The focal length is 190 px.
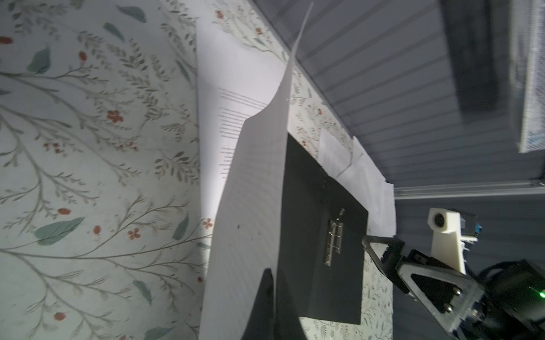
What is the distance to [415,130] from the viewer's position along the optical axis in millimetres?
606

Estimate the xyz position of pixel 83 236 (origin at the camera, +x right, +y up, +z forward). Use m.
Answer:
(-0.188, -0.061, 0.190)

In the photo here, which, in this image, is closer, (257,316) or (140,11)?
(257,316)

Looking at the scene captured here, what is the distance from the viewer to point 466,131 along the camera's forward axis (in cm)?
56.0

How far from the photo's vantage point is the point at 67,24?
0.663ft

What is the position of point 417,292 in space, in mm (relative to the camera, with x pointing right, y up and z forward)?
(183, -144, 240)

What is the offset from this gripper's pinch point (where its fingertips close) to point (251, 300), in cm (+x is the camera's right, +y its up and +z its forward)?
(-1.0, -1.0, 0.2)

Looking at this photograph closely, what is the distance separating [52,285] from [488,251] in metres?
1.067

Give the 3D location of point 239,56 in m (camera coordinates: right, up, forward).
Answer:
(-0.063, 0.201, 0.360)

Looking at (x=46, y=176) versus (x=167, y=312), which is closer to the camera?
(x=46, y=176)

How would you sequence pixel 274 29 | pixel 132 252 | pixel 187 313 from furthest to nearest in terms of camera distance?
pixel 274 29 → pixel 187 313 → pixel 132 252

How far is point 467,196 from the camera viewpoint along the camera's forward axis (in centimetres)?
75.7

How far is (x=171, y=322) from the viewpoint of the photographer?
23.0 cm

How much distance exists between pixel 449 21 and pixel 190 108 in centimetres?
50.7

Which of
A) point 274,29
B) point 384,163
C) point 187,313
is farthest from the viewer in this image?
point 384,163

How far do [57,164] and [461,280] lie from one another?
0.455m

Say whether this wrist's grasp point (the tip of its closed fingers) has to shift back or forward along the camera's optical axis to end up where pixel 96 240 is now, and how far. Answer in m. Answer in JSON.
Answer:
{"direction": "forward", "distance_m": 0.101}

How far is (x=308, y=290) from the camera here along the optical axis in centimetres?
40.2

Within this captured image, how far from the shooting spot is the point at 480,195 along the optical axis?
28.80 inches

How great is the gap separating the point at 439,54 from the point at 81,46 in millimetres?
622

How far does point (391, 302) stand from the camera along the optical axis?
0.695 metres

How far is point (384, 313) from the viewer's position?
2.117ft

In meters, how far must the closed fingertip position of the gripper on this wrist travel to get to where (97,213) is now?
0.210

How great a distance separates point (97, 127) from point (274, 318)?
0.837 feet

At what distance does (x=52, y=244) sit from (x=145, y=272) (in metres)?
0.085

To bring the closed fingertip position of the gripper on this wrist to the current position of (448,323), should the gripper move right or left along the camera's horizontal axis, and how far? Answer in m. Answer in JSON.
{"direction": "right", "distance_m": 0.208}

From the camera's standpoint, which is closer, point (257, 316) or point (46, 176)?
point (257, 316)
